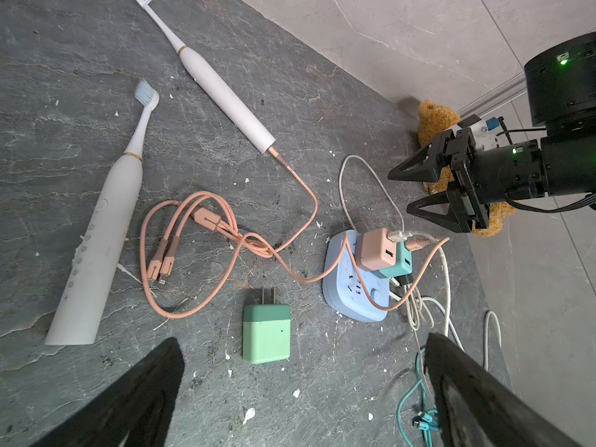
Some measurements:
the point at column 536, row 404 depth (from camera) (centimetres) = 54.3
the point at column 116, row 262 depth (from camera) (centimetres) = 19.2
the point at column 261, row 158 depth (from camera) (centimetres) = 31.9
